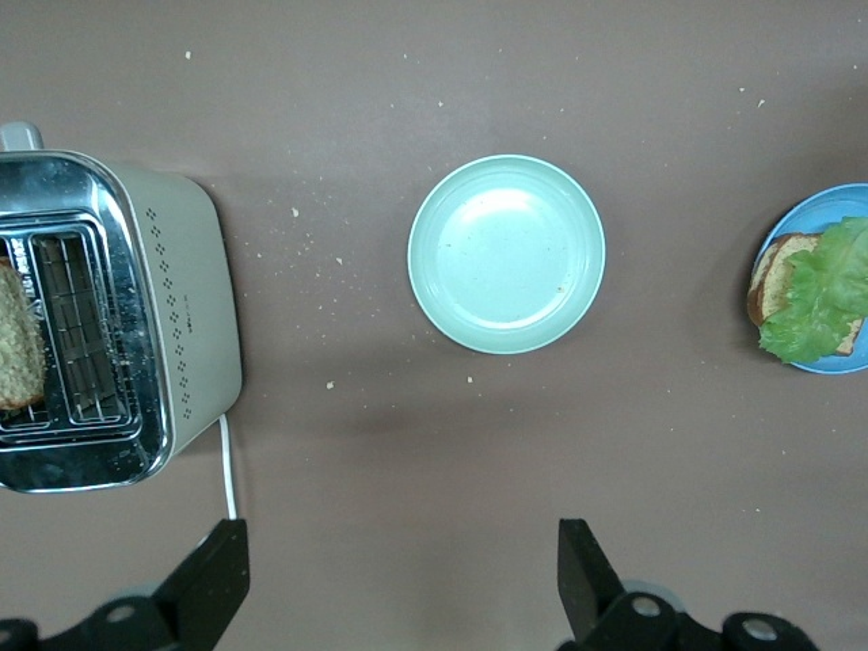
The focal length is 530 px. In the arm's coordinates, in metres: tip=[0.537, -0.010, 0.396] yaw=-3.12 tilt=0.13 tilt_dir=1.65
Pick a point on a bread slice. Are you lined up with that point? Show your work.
Bread slice: pixel (22, 346)
Going straight down, the gripper lands at: (425, 313)
Error right in the image: about -0.286 m
Error up in the image: about 0.011 m (measured parallel to the ground, though from here the point appears below the landing spot)
Image right, in the arm's axes = (cos(yaw), sin(yaw)) = (cos(-3.12), sin(-3.12)) = (-1.000, -0.022)
Image up, in the arm's axes = (-sin(yaw), cos(yaw)) = (0.022, -1.000)
Move = error right * image right + error up * image up = -0.286 * (-1.000, -0.022) + 0.011 * (0.022, -1.000) = (0.286, -0.005) m
New position = tip + move = (0.537, -0.010) + (0.286, -0.005) = (0.823, -0.015) m
Distance to move = sqrt(0.286^2 + (-0.005)^2) = 0.286 m
Lined up (within 0.02 m)? 0.286 >= 0.02, so no
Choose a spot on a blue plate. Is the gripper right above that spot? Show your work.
Blue plate: pixel (507, 243)
Going straight down, the gripper lands at: (425, 313)
Error right in the image: about 0.086 m
Error up in the image: about 0.067 m
Image right, in the arm's axes = (cos(yaw), sin(yaw)) = (cos(-3.12), sin(-3.12)) = (-1.000, -0.022)
Image up, in the arm's axes = (-sin(yaw), cos(yaw)) = (0.022, -1.000)
Move = error right * image right + error up * image up = 0.086 * (-1.000, -0.022) + 0.067 * (0.022, -1.000) = (-0.085, -0.069) m
New position = tip + move = (0.537, -0.010) + (-0.085, -0.069) = (0.452, -0.079) m
Distance to move = sqrt((-0.085)^2 + (-0.069)^2) = 0.109 m
Lined up (within 0.02 m)? 0.109 >= 0.02, so no
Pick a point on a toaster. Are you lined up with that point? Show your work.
Toaster: pixel (113, 244)
Going straight down, the gripper lands at: (425, 313)
Error right in the image: about -0.210 m
Error up in the image: about 0.082 m
Image right, in the arm's axes = (cos(yaw), sin(yaw)) = (cos(-3.12), sin(-3.12)) = (-1.000, -0.022)
Image up, in the arm's axes = (-sin(yaw), cos(yaw)) = (0.022, -1.000)
Move = error right * image right + error up * image up = -0.210 * (-1.000, -0.022) + 0.082 * (0.022, -1.000) = (0.212, -0.077) m
New position = tip + move = (0.537, -0.010) + (0.212, -0.077) = (0.749, -0.087) m
Distance to move = sqrt(0.212^2 + (-0.077)^2) = 0.226 m
Lined up (within 0.02 m)? 0.226 >= 0.02, so no
